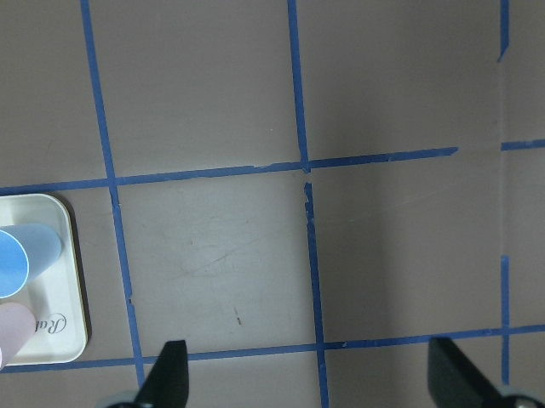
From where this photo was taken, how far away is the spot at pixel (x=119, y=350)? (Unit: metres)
Roughly 0.522 metres.
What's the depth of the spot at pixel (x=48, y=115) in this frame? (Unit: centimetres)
47.6 centimetres from the camera.
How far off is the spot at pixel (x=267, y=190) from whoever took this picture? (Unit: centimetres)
Around 48.8 centimetres.
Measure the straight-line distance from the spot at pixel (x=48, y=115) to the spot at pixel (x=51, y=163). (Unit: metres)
It's about 0.059 metres.
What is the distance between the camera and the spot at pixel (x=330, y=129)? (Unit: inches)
I'd estimate 18.7 inches.
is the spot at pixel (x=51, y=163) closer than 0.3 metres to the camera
No.
